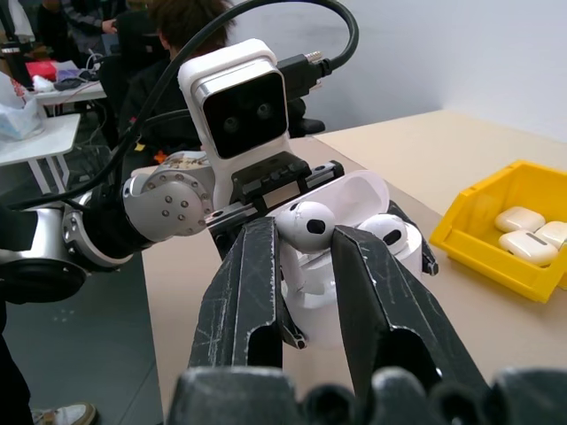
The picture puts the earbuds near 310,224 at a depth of 94 millimeters.
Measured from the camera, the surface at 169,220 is 261 millimeters away.
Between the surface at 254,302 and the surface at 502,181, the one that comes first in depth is the surface at 254,302.
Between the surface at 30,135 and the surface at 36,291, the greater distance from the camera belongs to the surface at 30,135.
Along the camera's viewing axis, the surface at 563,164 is 573 millimeters out.
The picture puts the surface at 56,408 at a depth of 948 millimeters.
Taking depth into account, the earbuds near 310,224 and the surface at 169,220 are 189 millimeters apart.
